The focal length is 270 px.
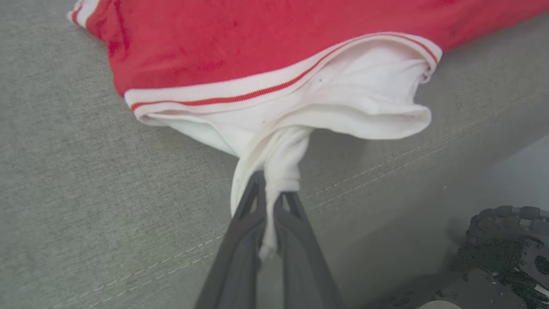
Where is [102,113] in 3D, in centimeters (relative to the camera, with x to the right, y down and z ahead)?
(-9.8, -2.4, 15.2)

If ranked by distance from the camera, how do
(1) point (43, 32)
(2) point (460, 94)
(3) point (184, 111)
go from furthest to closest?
1. (2) point (460, 94)
2. (1) point (43, 32)
3. (3) point (184, 111)

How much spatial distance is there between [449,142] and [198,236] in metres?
0.20

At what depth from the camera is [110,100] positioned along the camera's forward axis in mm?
154

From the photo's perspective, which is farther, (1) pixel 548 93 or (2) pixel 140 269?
(1) pixel 548 93

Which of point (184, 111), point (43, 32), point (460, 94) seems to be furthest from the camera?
point (460, 94)

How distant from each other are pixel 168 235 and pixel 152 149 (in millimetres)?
53

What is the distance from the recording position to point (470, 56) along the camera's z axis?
202 mm

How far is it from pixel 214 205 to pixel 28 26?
0.533 feet

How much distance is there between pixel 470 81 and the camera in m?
0.20

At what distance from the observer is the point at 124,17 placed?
0.482 feet

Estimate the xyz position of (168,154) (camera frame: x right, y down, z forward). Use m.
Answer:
(-0.063, 0.000, 0.160)

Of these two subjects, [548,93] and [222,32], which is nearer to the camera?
[222,32]

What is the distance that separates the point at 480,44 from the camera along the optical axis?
203 mm

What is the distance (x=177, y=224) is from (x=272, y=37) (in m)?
0.13

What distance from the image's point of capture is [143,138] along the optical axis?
0.513 ft

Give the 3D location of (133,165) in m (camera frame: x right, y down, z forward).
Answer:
(-0.082, 0.006, 0.155)

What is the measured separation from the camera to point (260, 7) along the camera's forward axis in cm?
15.9

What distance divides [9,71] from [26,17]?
0.04 m

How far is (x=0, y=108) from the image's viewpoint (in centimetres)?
14.6

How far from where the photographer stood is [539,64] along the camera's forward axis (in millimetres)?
216

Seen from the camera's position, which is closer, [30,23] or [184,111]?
[184,111]

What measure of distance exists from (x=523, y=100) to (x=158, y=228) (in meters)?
0.30
